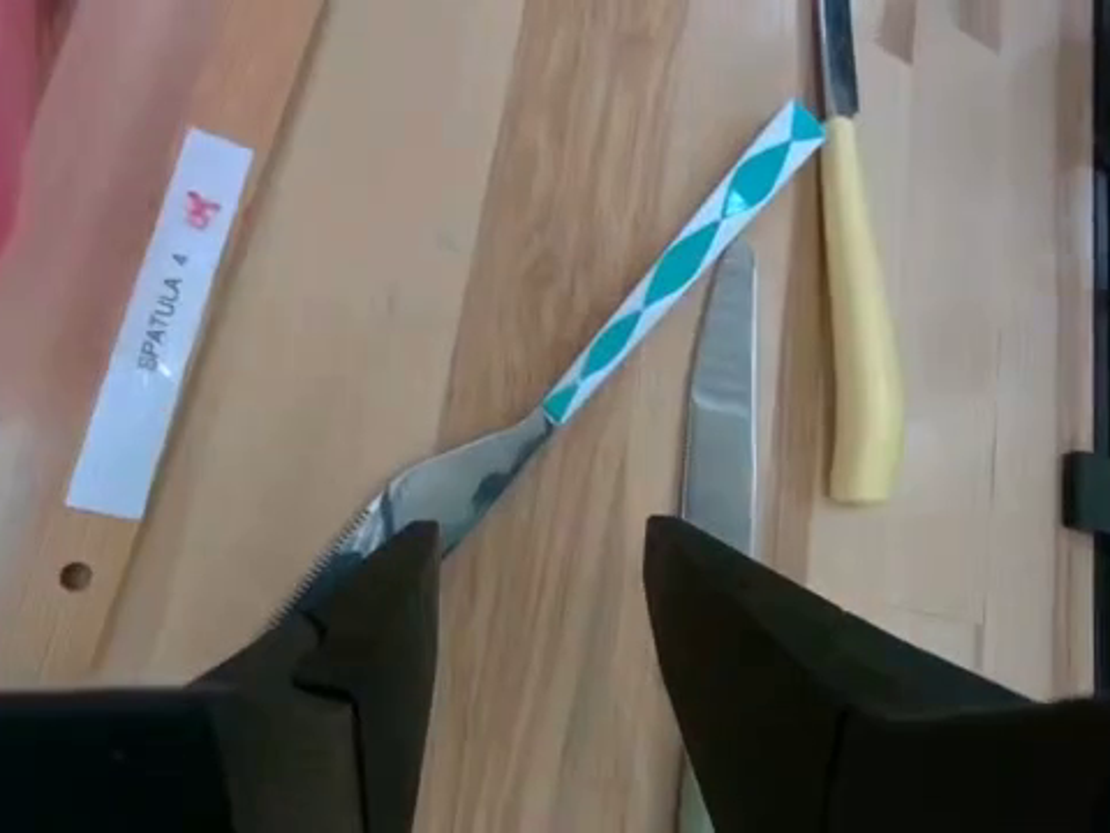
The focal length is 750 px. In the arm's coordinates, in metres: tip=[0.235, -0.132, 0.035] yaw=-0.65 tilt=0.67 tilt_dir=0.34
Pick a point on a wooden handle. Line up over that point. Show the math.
Wooden handle: pixel (167, 325)
Where the gripper would land: (432, 561)
Gap right in the image ≈ -0.055 m
Gap up in the image ≈ 0.044 m
Image right, in the arm's axes = (cos(yaw), sin(yaw)) = (cos(-0.65), sin(-0.65)) = (0.796, -0.605)
Image up, in the arm's axes = (-sin(yaw), cos(yaw)) = (0.605, 0.796)
Move = gap right × image right + gap up × image up = -0.055 × (0.796, -0.605) + 0.044 × (0.605, 0.796) = (-0.017, 0.068) m
New position = tip + move = (0.235, -0.132) + (-0.017, 0.068) = (0.218, -0.064) m
Length of the move = √((-0.017)² + 0.068²) = 0.070 m
Lined up to begin with (within 0.02 m)? 0.070 ≥ 0.02, so no
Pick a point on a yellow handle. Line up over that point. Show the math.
Yellow handle: pixel (859, 325)
Where the gripper would land: (432, 561)
Gap right in the image ≈ 0.120 m
Gap up in the image ≈ 0.065 m
Image right, in the arm's axes = (cos(yaw), sin(yaw)) = (cos(-0.65), sin(-0.65)) = (0.796, -0.605)
Image up, in the arm's axes = (-sin(yaw), cos(yaw)) = (0.605, 0.796)
Move = gap right × image right + gap up × image up = 0.120 × (0.796, -0.605) + 0.065 × (0.605, 0.796) = (0.135, -0.021) m
New position = tip + move = (0.235, -0.132) + (0.135, -0.021) = (0.370, -0.153) m
Length of the move = √(0.135² + (-0.021)²) = 0.137 m
Lined up to begin with (within 0.02 m)? 0.137 ≥ 0.02, so no
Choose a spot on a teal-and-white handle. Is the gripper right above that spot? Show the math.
Teal-and-white handle: pixel (687, 244)
Where the gripper would land: (432, 561)
Gap right in the image ≈ 0.063 m
Gap up in the image ≈ 0.078 m
Image right, in the arm's axes = (cos(yaw), sin(yaw)) = (cos(-0.65), sin(-0.65)) = (0.796, -0.605)
Image up, in the arm's axes = (-sin(yaw), cos(yaw)) = (0.605, 0.796)
Move = gap right × image right + gap up × image up = 0.063 × (0.796, -0.605) + 0.078 × (0.605, 0.796) = (0.097, 0.024) m
New position = tip + move = (0.235, -0.132) + (0.097, 0.024) = (0.332, -0.108) m
Length of the move = √(0.097² + 0.024²) = 0.100 m
Lined up (within 0.02 m)? 0.100 ≥ 0.02, so no
